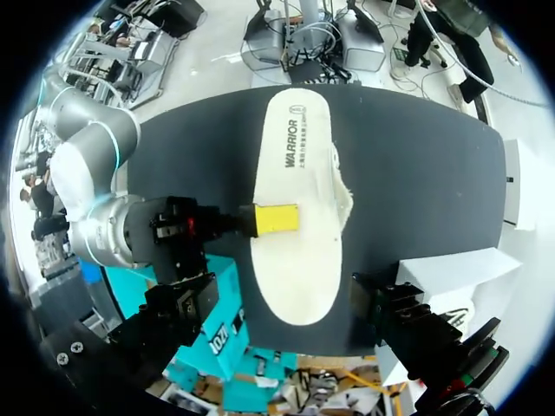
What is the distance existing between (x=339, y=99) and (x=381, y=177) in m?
0.17

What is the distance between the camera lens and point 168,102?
1.14 metres

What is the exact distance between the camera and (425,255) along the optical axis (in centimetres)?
30.7

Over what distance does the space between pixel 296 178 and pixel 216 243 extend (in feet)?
0.99

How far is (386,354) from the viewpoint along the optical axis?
0.903 feet

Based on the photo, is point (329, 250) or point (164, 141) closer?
point (329, 250)

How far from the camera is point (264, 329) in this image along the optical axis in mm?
417

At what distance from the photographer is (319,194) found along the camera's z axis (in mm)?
161

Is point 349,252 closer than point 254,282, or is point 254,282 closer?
point 349,252

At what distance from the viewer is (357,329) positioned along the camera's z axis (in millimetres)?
368

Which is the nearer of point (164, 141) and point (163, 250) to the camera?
point (163, 250)

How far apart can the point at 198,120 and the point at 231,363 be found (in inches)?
22.69

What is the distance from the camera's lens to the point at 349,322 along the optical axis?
1.209ft

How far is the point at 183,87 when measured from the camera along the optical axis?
1091 mm

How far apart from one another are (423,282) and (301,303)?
0.23 m

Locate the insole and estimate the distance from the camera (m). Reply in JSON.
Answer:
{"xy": [295, 199], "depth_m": 0.163}

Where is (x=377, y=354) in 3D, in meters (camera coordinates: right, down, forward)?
(0.246, 0.367, 0.321)

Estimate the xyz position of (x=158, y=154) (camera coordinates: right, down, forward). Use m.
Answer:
(-0.337, -0.159, 0.393)
